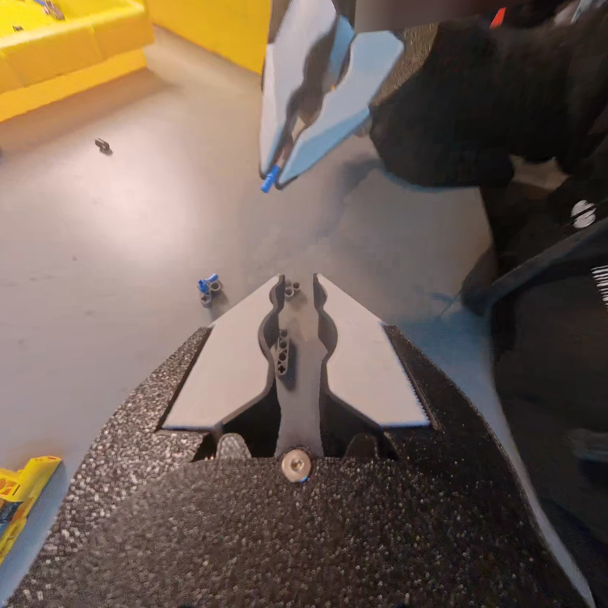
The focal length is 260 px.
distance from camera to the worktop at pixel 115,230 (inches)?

7.9

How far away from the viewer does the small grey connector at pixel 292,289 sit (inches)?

7.6

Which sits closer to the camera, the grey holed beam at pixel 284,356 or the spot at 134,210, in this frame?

grey holed beam at pixel 284,356

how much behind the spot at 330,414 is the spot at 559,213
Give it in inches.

4.6

